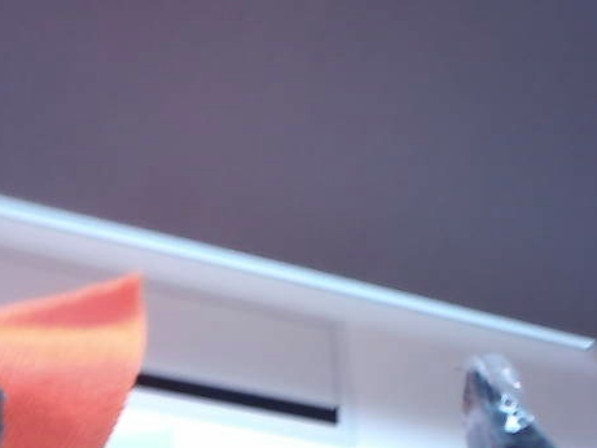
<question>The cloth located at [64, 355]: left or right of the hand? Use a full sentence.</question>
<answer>To grasp the cloth located at [64, 355], the jaws have to slide left.</answer>
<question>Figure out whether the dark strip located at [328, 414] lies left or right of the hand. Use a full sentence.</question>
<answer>To line up with the dark strip located at [328, 414], the gripper must shift right.</answer>
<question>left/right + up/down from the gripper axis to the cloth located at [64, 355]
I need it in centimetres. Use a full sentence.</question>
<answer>In the tool frame, pointing the fingers straight at the cloth located at [64, 355] calls for a shift of 7.2 cm to the left and 8.6 cm down.</answer>
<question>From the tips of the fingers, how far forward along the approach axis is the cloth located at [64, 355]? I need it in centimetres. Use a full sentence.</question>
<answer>Counting only the direction the gripper points, the cloth located at [64, 355] is ahead of the jaw tips by 7.5 cm.</answer>
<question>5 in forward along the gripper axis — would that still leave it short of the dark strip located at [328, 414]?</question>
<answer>Yes</answer>
